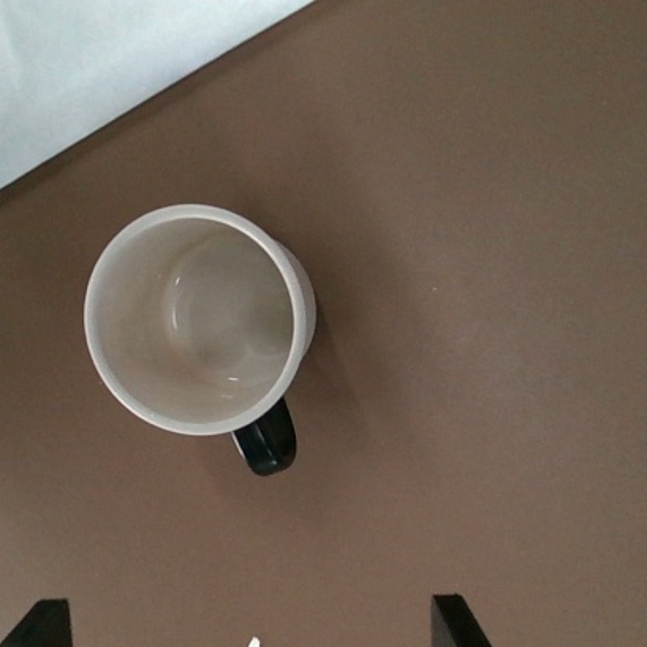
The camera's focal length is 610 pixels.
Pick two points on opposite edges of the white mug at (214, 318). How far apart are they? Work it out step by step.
True span ~ 9.3 cm
Opposite edges: (164, 429), (257, 226)
Span in the image = sqrt((257 - 164)**2 + (429 - 226)**2) = 223 px
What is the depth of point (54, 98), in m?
0.329
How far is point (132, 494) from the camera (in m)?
0.362
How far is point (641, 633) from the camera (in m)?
0.334
